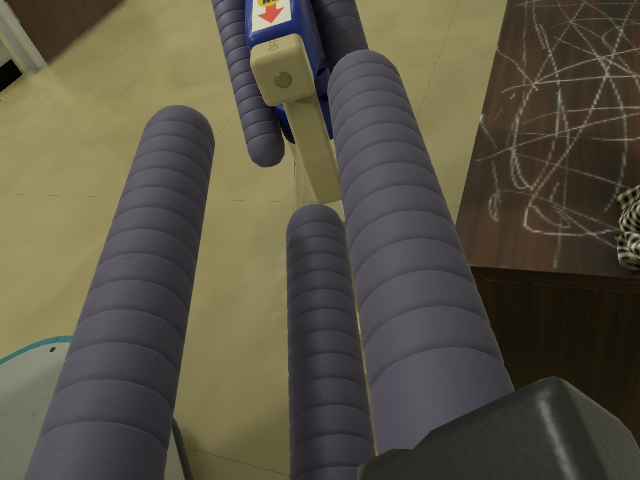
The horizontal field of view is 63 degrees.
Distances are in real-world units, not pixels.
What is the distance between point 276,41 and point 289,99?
0.060 ft

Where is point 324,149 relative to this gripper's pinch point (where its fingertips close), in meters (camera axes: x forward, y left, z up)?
(0.067, -0.011, 0.009)

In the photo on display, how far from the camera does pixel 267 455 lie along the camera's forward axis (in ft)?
2.701

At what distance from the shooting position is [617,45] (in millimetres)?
628

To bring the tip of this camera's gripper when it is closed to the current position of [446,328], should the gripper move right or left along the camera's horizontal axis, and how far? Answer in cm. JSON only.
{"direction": "right", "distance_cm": 2.3}

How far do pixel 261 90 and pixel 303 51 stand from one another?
0.018m

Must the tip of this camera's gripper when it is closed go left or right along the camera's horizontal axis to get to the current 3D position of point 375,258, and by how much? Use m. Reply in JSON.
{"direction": "right", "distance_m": 0.016}

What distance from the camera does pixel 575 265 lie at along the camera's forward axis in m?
0.429

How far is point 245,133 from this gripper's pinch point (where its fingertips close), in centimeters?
10.0

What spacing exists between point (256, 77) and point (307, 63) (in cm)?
1.7

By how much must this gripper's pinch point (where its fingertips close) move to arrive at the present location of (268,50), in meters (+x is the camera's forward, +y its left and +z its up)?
(0.027, 0.007, 0.034)

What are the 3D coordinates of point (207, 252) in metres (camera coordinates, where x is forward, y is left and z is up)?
(1.207, 0.259, -0.029)

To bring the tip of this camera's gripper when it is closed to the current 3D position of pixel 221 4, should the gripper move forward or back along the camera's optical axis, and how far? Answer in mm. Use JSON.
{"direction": "forward", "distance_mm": 99}

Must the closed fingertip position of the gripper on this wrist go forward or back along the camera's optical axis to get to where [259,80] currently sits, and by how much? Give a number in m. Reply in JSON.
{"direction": "forward", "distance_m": 0.029}

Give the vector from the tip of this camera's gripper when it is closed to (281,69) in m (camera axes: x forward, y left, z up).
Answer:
(0.027, 0.003, 0.028)

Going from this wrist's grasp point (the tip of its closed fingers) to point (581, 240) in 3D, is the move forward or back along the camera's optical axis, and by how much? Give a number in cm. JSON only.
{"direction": "forward", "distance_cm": 30.7}

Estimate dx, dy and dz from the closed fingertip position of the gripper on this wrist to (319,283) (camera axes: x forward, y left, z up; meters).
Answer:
(-0.013, -0.009, -0.036)

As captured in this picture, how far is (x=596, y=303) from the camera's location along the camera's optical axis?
442 mm

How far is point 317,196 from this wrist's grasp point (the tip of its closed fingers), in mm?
83

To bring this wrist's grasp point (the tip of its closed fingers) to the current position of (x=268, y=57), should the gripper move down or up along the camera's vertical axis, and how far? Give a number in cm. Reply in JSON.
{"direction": "up", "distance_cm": 3.1}
